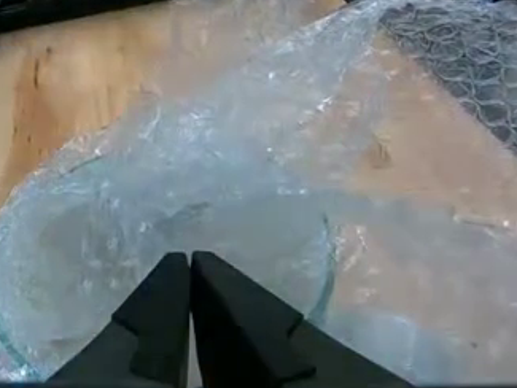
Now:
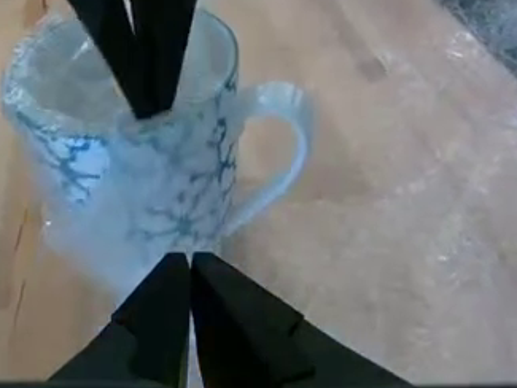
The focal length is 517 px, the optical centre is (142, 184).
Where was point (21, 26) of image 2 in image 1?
[12, 101]
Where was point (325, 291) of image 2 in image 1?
out of view
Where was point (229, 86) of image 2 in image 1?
moved
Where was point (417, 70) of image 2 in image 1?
[429, 159]
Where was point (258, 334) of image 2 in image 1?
on the gripper
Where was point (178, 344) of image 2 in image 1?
on the gripper
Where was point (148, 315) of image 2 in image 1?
on the gripper
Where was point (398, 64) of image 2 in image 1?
[408, 152]
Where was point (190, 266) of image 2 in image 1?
on the gripper
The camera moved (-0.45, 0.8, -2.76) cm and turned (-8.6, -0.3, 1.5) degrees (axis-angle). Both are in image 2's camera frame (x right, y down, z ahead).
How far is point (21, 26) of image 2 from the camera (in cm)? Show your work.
Match in image 1: (12, 101)
Lens distortion: small
Without the rotation = (12, 101) rotated by (8.6, 0.3, -1.5) degrees = (7, 23)
Disparity in x = 7 − 21 = -14 px
Pixels from centre = 7 − 142 = -135 px
Depth = (focal length × move right − pixels from centre × move ahead) / disparity = (517 × (-0.45) − (-135) × (-2.76)) / (-14) = (-232.65 − 372.6) / (-14) = -605.25 / (-14) = 43.2 cm
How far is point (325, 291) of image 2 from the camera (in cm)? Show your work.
Match in image 1: out of view, so can't triangulate
Depth ≈ 22.7 cm
